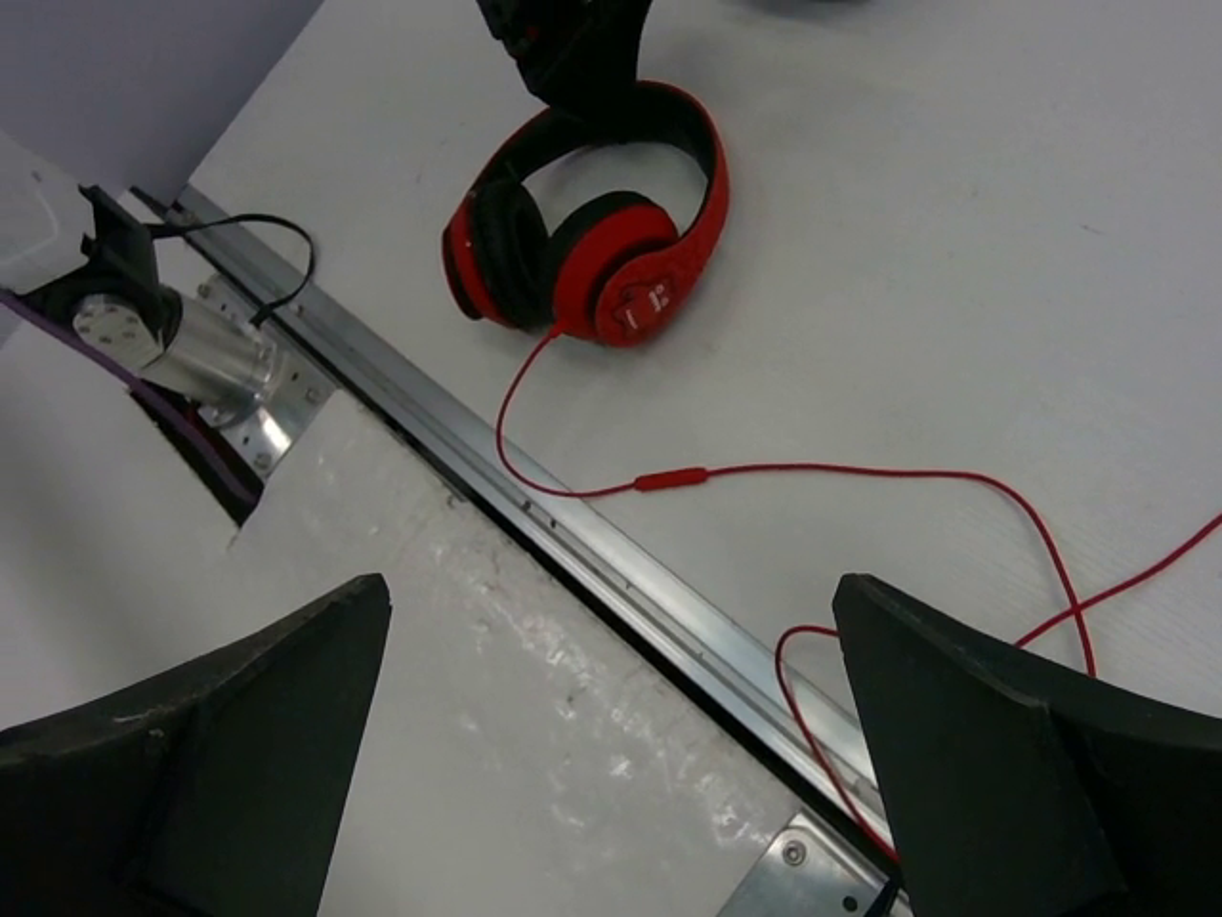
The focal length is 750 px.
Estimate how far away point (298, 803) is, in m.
0.107
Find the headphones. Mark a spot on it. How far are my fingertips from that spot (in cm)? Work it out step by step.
Where the fingertips would meet: at (610, 582), depth ~ 14.9 cm
Headphones: at (613, 276), depth ~ 39.8 cm
Ahead = object depth - fingertip depth = 39.8 - 14.9 = 24.9 cm
Right of the fingertips ~ -0.1 cm
Down from the fingertips ~ -12.3 cm
Straight-line distance = sqrt(ahead**2 + right**2 + down**2) = sqrt(24.9**2 + (-0.1)**2 + (-12.3)**2) = 27.8 cm
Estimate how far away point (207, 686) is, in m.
0.090
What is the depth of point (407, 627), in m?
0.460
